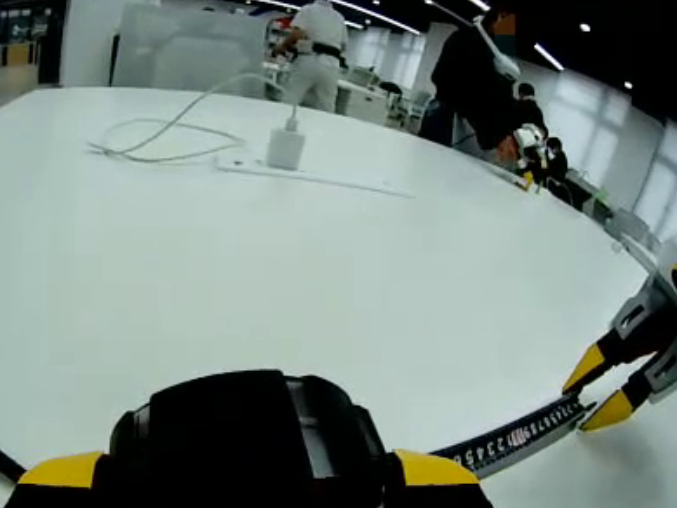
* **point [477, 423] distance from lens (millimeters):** 212
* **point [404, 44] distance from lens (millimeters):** 5800
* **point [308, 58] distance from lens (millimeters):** 2435
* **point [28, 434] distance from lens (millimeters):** 106
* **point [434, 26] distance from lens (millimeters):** 5552
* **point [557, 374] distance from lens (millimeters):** 291
